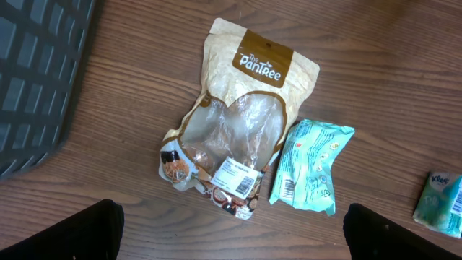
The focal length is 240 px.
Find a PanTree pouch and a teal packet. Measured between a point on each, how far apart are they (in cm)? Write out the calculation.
PanTree pouch: at (219, 151), depth ~ 27.7 cm
Teal packet: at (318, 139), depth ~ 28.7 cm
Offset in the image plane ~ 12.2 cm
Depth offset = 28.7 - 27.7 = 1.0 cm
Distance = sqrt(offset in the image plane**2 + depth offset**2) = sqrt(12.2**2 + 1.0**2) = 12.2 cm
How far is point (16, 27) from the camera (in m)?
0.17
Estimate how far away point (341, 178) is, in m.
0.32
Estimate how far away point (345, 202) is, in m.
0.32
